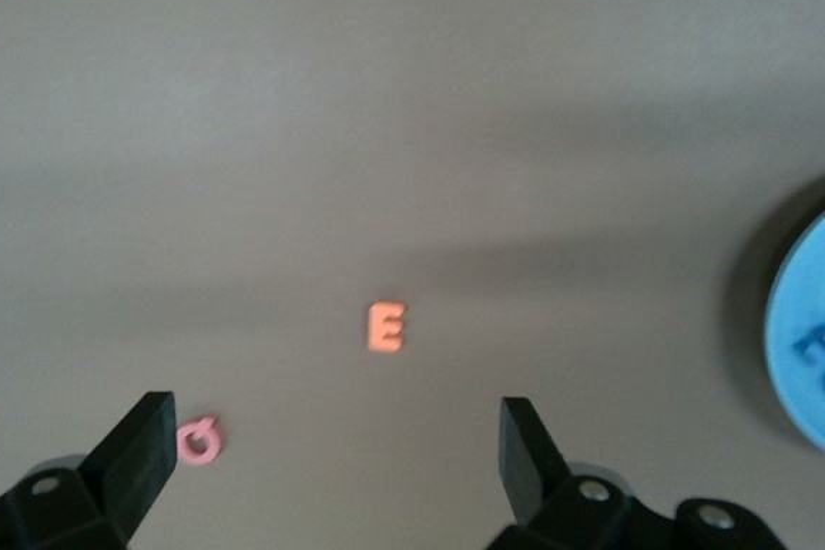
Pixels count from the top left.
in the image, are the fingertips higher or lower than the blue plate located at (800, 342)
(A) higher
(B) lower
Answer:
B
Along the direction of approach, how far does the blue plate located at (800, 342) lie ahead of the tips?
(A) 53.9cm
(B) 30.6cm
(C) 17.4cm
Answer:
C
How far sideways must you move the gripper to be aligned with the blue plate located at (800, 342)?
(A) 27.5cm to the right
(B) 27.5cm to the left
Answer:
A
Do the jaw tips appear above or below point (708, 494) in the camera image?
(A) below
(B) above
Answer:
B
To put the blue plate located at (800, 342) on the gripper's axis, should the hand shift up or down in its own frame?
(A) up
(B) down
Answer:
B
